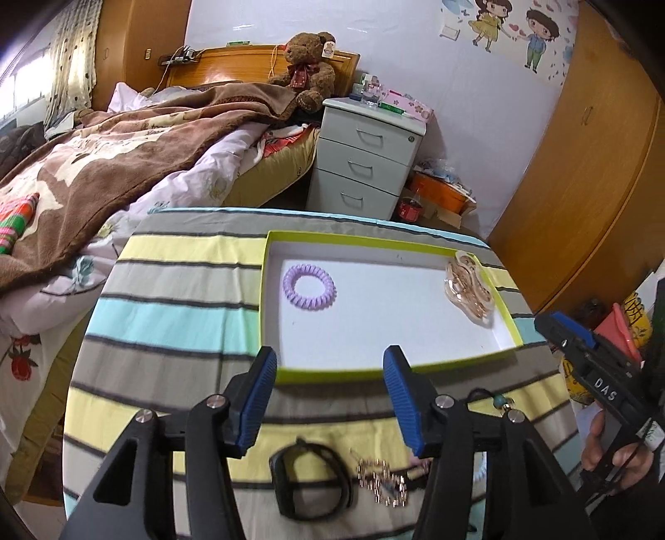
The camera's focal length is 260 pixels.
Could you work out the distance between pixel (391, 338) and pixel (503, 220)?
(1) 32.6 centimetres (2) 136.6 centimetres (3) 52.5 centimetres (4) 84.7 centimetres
(2)
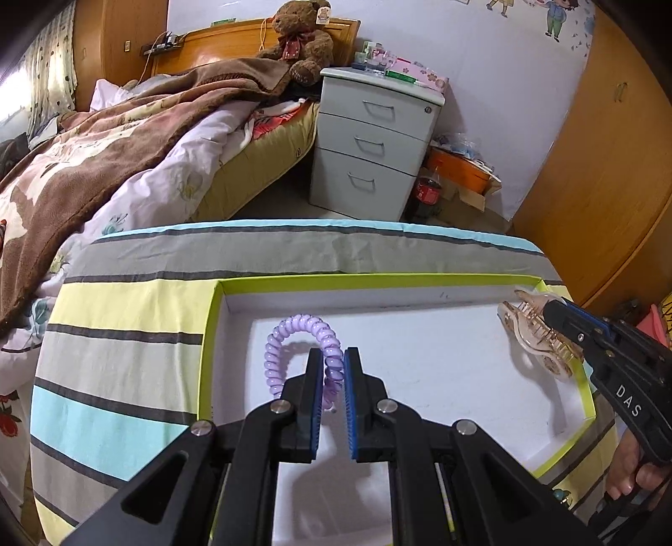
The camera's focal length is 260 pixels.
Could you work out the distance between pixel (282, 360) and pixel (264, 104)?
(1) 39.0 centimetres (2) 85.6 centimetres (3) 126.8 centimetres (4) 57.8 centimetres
(2)
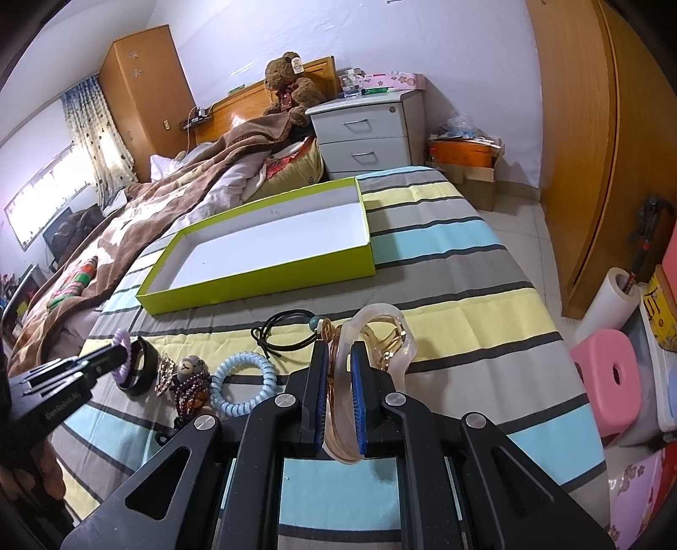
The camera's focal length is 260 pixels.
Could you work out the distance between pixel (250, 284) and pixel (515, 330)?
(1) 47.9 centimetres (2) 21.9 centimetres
(2)
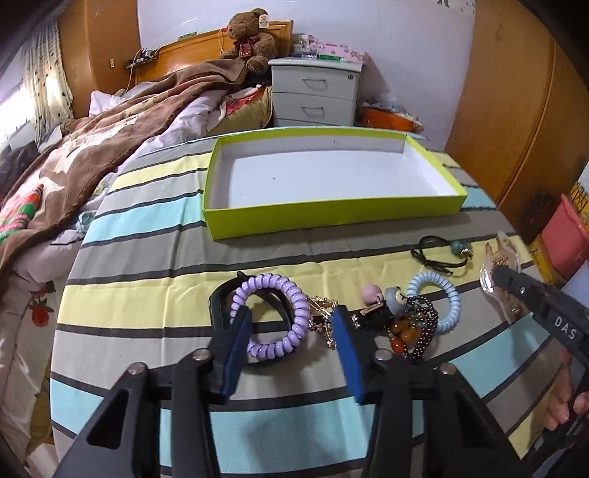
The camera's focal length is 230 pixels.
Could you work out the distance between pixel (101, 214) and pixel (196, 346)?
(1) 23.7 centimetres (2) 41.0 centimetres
(1)
